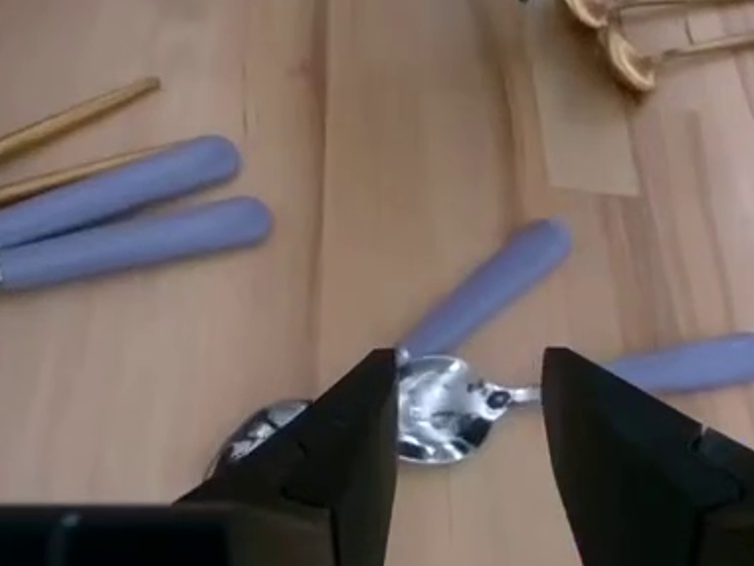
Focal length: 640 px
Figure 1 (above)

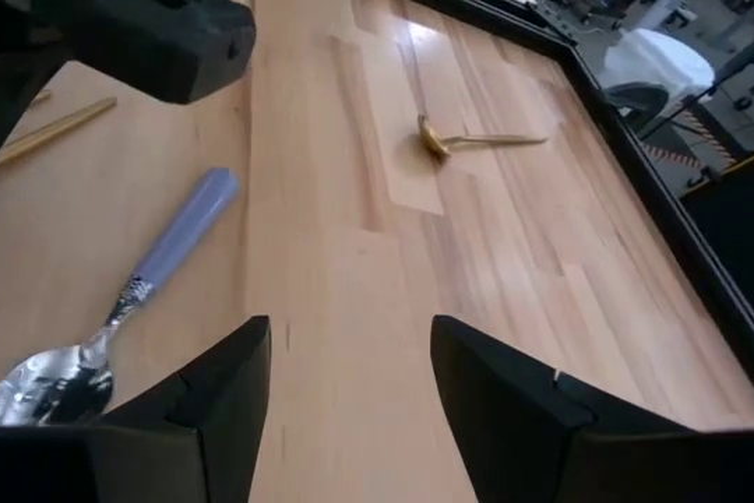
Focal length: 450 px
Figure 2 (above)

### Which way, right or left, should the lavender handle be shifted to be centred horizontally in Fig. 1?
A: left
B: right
A

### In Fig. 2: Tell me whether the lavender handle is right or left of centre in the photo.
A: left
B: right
A

